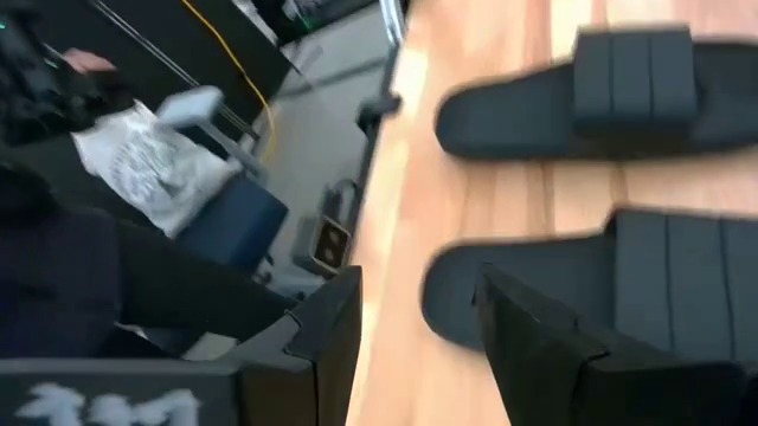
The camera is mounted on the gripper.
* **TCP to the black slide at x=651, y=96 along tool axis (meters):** 0.148
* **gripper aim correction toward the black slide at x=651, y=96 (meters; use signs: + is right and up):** +0.155, +0.042
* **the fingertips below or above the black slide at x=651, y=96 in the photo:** below
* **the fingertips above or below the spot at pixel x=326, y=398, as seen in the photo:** above
